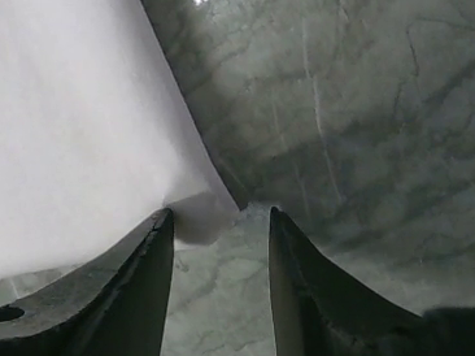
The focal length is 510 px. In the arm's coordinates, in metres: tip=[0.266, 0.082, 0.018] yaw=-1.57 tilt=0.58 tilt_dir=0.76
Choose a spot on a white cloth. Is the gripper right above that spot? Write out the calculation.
White cloth: at (3, 124)
Where the gripper would land: (221, 222)
Offset right in the image ≈ -0.072 m
Offset up in the image ≈ 0.022 m
Image right, in the arm's axes = (cos(yaw), sin(yaw)) = (cos(-1.57), sin(-1.57)) = (0.001, -1.000)
Image up, in the arm's axes = (-sin(yaw), cos(yaw)) = (1.000, 0.001)
Move = offset right × image right + offset up × image up = -0.072 × (0.001, -1.000) + 0.022 × (1.000, 0.001) = (0.022, 0.072) m
Goal = tip + move = (0.266, 0.082) + (0.022, 0.072) = (0.288, 0.154) m
Distance to move = √(0.022² + 0.072²) = 0.075 m
Lined up (within 0.02 m)? 0.075 ≥ 0.02, so no
